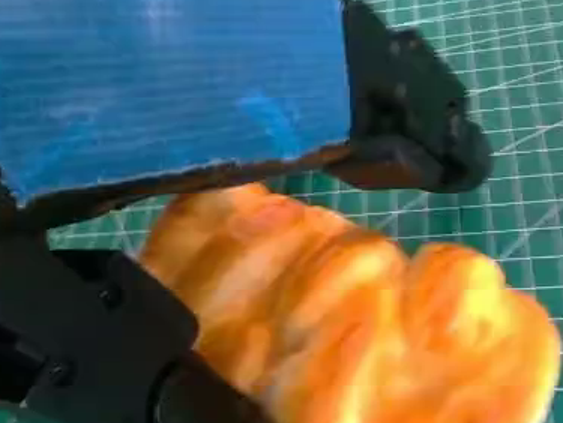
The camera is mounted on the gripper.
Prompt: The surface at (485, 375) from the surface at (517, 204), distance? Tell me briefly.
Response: Roughly 0.077 m.

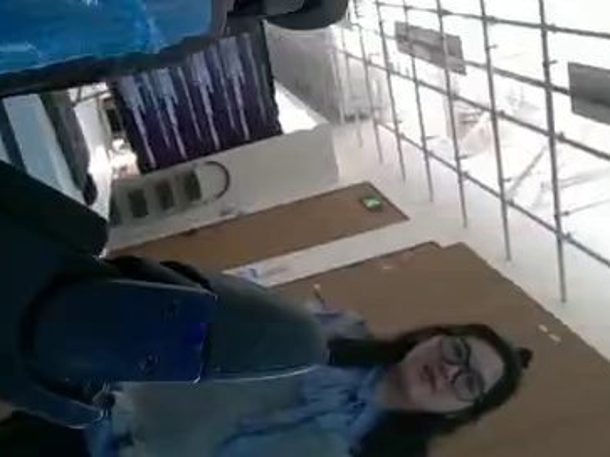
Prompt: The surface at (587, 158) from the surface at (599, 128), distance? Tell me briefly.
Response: Roughly 0.187 m.

